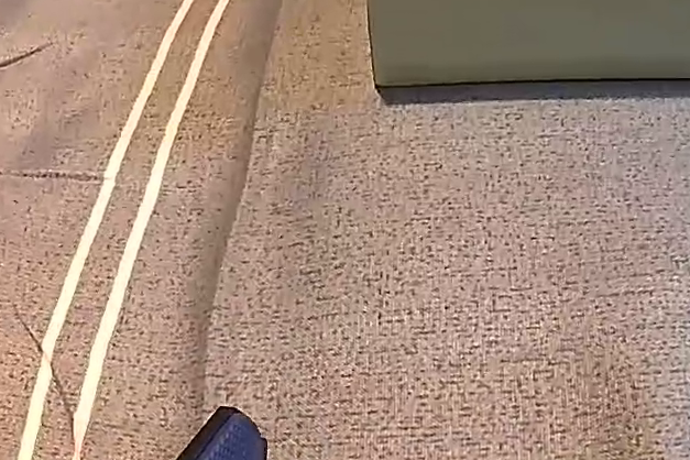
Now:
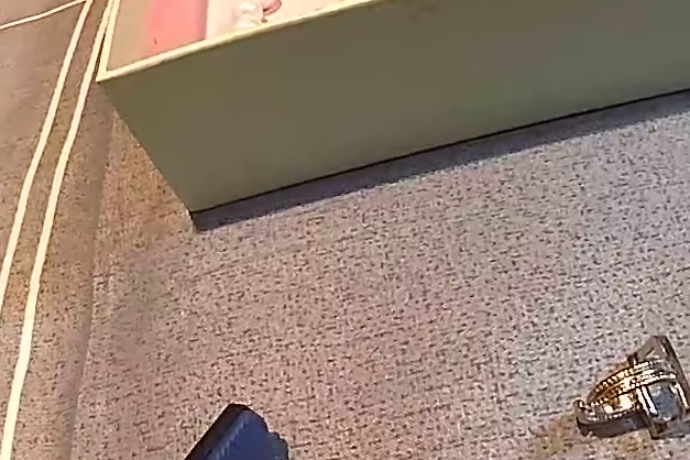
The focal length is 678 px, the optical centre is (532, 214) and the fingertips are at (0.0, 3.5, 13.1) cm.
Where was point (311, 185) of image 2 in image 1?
[505, 86]
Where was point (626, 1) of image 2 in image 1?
out of view
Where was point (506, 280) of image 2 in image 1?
out of view
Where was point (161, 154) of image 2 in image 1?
[381, 17]
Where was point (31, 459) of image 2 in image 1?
[150, 300]
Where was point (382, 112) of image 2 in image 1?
[601, 33]
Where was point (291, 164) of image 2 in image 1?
[493, 61]
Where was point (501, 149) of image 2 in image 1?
[682, 93]
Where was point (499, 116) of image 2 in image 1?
[683, 65]
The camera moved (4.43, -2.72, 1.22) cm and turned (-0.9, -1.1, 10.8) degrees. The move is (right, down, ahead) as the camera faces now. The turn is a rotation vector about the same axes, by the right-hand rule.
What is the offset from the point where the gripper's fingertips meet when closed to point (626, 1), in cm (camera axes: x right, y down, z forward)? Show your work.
Same point in image 1: out of view, so can't triangulate
Depth by eye ≈ 14.0 cm
Right of the camera ≈ 2.0 cm
Down from the camera ≈ -4.6 cm
Offset = (right, down, depth) - fingertips = (2.0, -4.6, 14.0) - (0.0, 3.5, 13.1) = (2.0, -8.1, 0.9) cm
If I closed now, would that point be between the fingertips? no
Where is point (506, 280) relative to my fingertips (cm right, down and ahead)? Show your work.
Same point in image 1: out of view, so can't triangulate
Depth by eye ≈ 14.0 cm
Right of the camera = (x - centre x) · depth / focal length = (506 - 532) · 14.0 / 678 = -0.5 cm
Down from the camera = (y - centre y) · depth / focal length = (280 - 214) · 14.0 / 678 = 1.4 cm
Offset = (right, down, depth) - fingertips = (-0.5, 1.4, 14.0) - (0.0, 3.5, 13.1) = (-0.5, -2.1, 0.9) cm
If I closed now, would that point be between the fingertips? maybe
